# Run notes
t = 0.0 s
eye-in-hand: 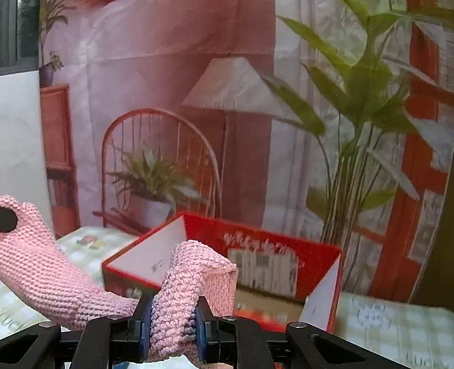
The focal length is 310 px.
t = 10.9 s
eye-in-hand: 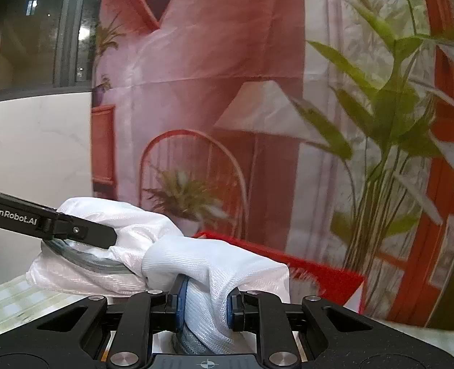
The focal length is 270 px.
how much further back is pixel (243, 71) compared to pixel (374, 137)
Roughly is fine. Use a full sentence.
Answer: Measured from the camera, pixel (243, 71) sits behind pixel (374, 137) by 143 mm.
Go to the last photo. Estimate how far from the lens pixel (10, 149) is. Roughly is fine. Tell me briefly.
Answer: Along the camera's viewing axis, pixel (10, 149) is 928 mm out.
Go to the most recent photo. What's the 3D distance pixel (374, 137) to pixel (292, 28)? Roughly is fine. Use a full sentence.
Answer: Measured point to point, pixel (374, 137) and pixel (292, 28) are 303 mm apart.
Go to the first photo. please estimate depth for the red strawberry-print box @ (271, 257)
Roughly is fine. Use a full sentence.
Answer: The red strawberry-print box @ (271, 257) has a depth from the camera of 547 mm.
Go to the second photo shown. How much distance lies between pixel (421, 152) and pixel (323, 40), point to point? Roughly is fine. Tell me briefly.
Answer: The Euclidean distance from pixel (421, 152) to pixel (323, 40) measures 307 mm.
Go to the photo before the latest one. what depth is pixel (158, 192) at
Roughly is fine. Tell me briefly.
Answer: The scene depth at pixel (158, 192) is 866 mm.
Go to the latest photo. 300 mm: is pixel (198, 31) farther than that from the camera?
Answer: yes
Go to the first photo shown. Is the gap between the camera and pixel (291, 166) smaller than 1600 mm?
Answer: yes
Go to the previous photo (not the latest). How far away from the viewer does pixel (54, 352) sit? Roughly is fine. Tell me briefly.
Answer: In camera coordinates, pixel (54, 352) has a depth of 66 mm.
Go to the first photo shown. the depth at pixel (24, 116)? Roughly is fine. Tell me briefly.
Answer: Pixel (24, 116) is at a depth of 1081 mm.
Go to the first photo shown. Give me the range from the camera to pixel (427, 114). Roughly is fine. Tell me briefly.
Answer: The distance from the camera to pixel (427, 114) is 517 mm.
